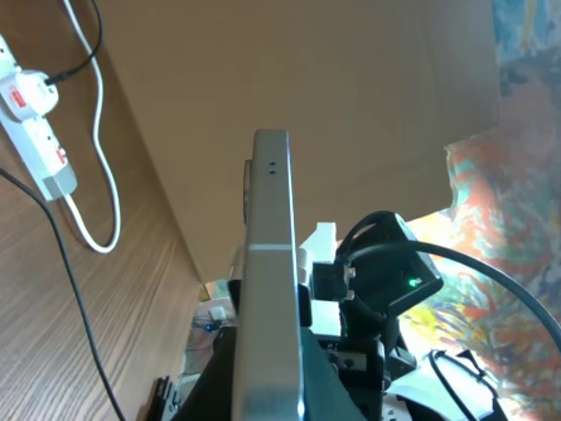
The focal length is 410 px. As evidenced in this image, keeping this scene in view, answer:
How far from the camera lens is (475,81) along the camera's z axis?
2.927 feet

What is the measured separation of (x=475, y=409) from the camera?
437 millimetres

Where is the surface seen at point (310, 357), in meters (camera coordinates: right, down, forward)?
(0.006, 0.027, 0.077)

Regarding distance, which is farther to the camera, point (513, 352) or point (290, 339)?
point (513, 352)

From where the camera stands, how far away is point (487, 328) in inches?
117.34

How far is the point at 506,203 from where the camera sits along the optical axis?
8.526 feet

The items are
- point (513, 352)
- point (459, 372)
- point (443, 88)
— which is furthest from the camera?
point (513, 352)

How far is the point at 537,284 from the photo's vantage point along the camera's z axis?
9.370 ft

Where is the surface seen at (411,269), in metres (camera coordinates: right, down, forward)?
(0.090, 0.040, 0.283)

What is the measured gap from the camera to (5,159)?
1.452 ft

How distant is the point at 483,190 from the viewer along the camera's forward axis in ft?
8.393

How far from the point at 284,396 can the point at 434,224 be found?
2762 millimetres

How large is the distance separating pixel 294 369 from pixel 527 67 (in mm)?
2785

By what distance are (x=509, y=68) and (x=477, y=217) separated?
2.943 feet

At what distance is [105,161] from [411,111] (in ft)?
2.107

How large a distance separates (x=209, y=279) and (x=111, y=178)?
449 millimetres

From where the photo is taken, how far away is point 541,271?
2.819 m

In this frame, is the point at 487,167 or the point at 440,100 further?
the point at 487,167

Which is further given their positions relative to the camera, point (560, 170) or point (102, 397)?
point (560, 170)

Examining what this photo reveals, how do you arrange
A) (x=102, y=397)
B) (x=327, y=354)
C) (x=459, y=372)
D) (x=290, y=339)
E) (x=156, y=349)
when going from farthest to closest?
(x=156, y=349), (x=102, y=397), (x=459, y=372), (x=327, y=354), (x=290, y=339)

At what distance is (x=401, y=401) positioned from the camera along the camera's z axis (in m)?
0.505

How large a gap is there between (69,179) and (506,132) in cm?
254.6

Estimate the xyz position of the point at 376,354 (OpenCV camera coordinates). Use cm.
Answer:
(5.4, 8.2, 23.5)
